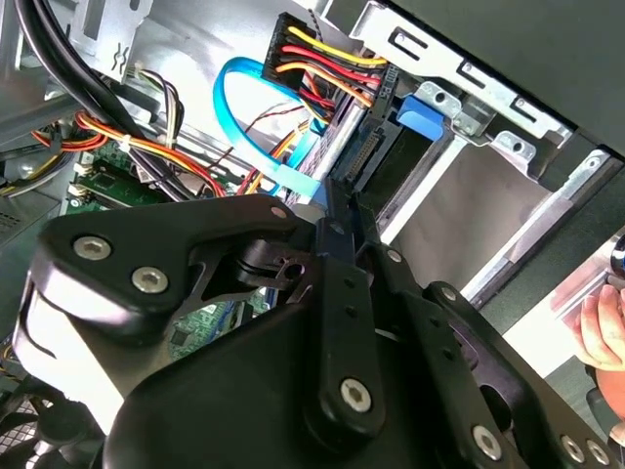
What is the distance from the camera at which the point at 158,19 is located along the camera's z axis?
0.861ft

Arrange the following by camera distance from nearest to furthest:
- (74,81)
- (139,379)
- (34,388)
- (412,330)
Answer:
1. (139,379)
2. (412,330)
3. (74,81)
4. (34,388)

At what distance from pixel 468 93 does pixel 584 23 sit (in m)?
0.036

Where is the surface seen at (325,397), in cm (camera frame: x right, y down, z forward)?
(0.2, 2.6, 6.2)

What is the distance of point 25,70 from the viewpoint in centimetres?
19.4

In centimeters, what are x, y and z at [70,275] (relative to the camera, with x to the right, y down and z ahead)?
(-4.2, 0.7, 6.6)

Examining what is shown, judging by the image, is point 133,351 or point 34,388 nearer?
point 133,351

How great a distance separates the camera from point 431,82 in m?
0.131

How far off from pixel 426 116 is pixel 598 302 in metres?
0.341

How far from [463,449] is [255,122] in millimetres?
273

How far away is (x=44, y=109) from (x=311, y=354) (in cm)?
23.6

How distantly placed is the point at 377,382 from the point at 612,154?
0.123 metres

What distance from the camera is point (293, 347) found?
0.078 metres

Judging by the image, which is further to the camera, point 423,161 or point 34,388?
point 34,388

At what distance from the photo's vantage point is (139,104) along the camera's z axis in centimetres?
28.6

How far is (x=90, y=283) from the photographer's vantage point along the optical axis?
0.066 m

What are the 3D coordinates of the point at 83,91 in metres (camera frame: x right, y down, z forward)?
(-0.110, -0.068, 0.185)

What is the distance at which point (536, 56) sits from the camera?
113mm

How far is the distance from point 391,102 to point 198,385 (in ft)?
0.373

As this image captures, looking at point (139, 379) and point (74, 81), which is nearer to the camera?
point (139, 379)

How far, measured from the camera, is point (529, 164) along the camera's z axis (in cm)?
14.4

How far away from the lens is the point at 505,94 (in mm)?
122

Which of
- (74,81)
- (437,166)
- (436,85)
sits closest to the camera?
(436,85)
